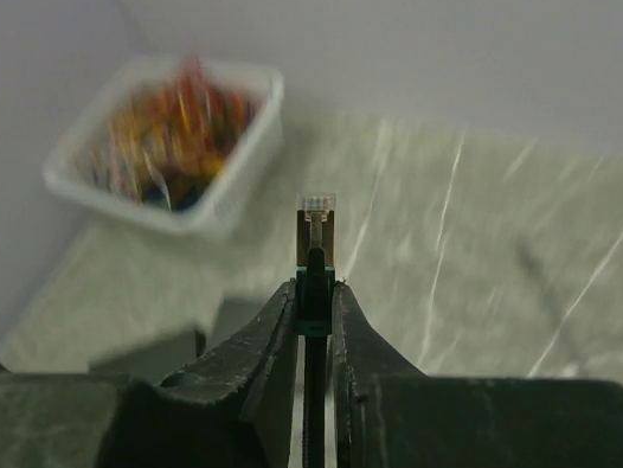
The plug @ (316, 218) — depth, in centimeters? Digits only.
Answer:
13.8
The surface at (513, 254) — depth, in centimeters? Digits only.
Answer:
52.1
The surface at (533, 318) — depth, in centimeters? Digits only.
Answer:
47.8
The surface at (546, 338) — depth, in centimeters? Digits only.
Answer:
46.3
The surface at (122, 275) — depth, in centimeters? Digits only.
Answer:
71.9
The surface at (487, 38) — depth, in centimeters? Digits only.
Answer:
48.9
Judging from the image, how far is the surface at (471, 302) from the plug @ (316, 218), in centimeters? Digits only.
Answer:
41.9
